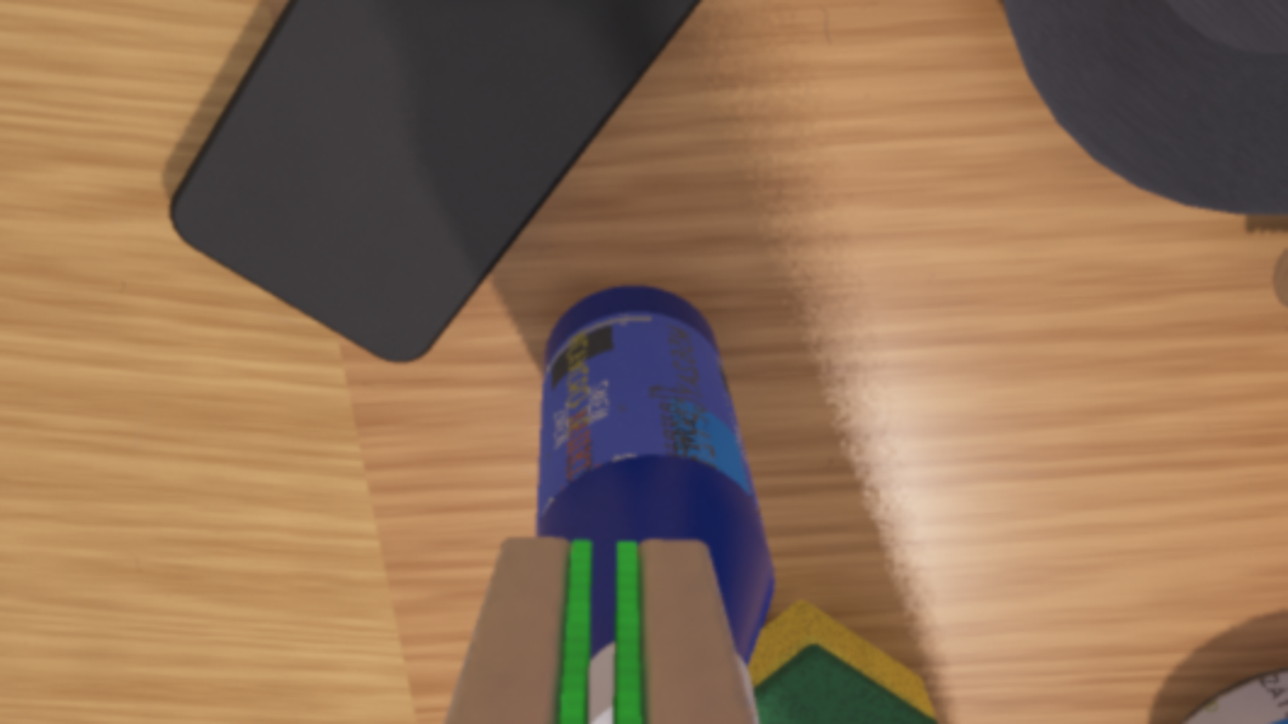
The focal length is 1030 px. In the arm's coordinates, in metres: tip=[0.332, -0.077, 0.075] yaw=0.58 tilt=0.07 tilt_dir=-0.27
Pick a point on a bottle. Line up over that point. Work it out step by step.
Bottle: pixel (647, 467)
Going straight down, the gripper lands at: (582, 109)
Offset right in the picture: about 0.011 m
Offset up in the picture: about -0.048 m
Picture right, in the arm's axes = (cos(yaw), sin(yaw)) = (cos(0.58), sin(0.58)) = (0.836, 0.548)
Picture up, in the arm's axes = (-sin(yaw), cos(yaw)) = (-0.548, 0.836)
Move = offset right * picture right + offset up * picture up = 0.011 * (0.836, 0.548) + (-0.048) * (-0.548, 0.836) = (0.036, -0.034) m
Target = tip + move = (0.332, -0.077) + (0.036, -0.034) = (0.368, -0.111) m
Length of the move = sqrt(0.036^2 + (-0.034)^2) = 0.050 m
Lined up before moving (within 0.02 m)? 0.050 >= 0.02, so no
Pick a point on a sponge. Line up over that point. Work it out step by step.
Sponge: pixel (837, 705)
Going straight down, the gripper lands at: (582, 109)
Offset right in the picture: about 0.077 m
Offset up in the picture: about -0.177 m
Picture right, in the arm's axes = (cos(yaw), sin(yaw)) = (cos(0.58), sin(0.58)) = (0.836, 0.548)
Picture up, in the arm's axes = (-sin(yaw), cos(yaw)) = (-0.548, 0.836)
Move = offset right * picture right + offset up * picture up = 0.077 * (0.836, 0.548) + (-0.177) * (-0.548, 0.836) = (0.161, -0.106) m
Target = tip + move = (0.332, -0.077) + (0.161, -0.106) = (0.493, -0.183) m
Length of the move = sqrt(0.161^2 + (-0.106)^2) = 0.193 m
Lined up before moving (within 0.02 m)? 0.193 >= 0.02, so no
